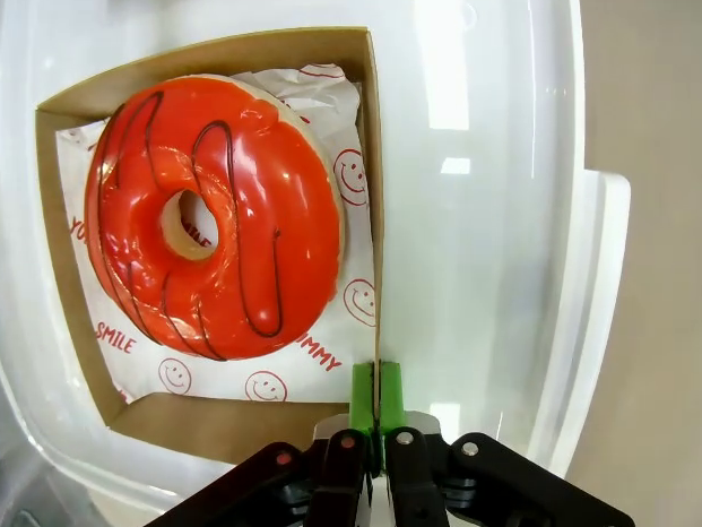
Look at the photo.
[request] Depth estimate for the spot at [386, 383], please. Measure in inches.
[reply] 5.1
[request] Which of these two is further from the camera: the spot at [32, 216], the spot at [208, 16]?
[reply] spot at [32, 216]
[request] Find the real distance, not the image one, between the spot at [386, 383] and the spot at [32, 216]. Measure in inches.
[reply] 7.6
[request] Would the spot at [393, 252] be more than 3 inches from the camera in this shot? Yes or no?
[reply] yes
